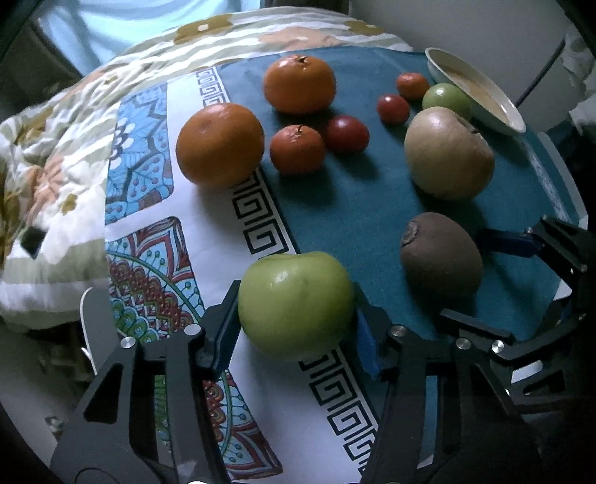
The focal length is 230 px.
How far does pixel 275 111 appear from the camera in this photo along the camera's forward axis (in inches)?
7.35

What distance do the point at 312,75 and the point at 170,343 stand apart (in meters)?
0.185

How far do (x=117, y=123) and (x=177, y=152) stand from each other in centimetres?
15.3

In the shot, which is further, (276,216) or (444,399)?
(276,216)

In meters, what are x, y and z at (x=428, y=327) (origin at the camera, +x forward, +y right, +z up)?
(0.123, 0.086, -0.065)

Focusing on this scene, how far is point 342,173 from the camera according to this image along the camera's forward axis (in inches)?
6.45

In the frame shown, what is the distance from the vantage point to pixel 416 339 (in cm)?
6.9

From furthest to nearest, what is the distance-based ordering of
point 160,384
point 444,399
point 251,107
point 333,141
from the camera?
1. point 251,107
2. point 333,141
3. point 160,384
4. point 444,399

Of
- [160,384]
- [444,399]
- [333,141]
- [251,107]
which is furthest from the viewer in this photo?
[251,107]

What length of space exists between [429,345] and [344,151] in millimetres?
136

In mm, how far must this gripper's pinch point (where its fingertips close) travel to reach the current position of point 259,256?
29

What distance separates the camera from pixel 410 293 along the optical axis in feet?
0.433

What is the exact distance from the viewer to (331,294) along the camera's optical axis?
0.089m

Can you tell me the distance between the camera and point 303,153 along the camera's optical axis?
0.138 meters

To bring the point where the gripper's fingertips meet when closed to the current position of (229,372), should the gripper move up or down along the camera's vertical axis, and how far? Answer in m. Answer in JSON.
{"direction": "down", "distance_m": 0.047}

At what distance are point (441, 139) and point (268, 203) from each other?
4.75 inches

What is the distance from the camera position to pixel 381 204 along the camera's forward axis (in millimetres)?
156

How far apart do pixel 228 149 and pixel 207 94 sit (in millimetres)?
130

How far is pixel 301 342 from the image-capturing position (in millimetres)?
84

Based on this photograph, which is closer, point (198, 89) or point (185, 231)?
point (185, 231)

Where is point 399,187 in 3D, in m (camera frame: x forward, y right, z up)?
(0.163, 0.079, 0.031)

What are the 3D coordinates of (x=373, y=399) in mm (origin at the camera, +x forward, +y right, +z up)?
(105, 46, -104)

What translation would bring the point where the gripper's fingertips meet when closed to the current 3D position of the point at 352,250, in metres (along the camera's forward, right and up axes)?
(0.011, 0.035, 0.021)

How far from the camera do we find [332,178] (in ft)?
0.530

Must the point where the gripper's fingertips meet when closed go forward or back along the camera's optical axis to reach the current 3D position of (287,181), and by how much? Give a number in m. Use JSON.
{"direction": "forward", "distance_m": 0.028}

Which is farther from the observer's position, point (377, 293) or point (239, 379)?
point (377, 293)

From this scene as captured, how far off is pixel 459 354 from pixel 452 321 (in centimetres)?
5.9
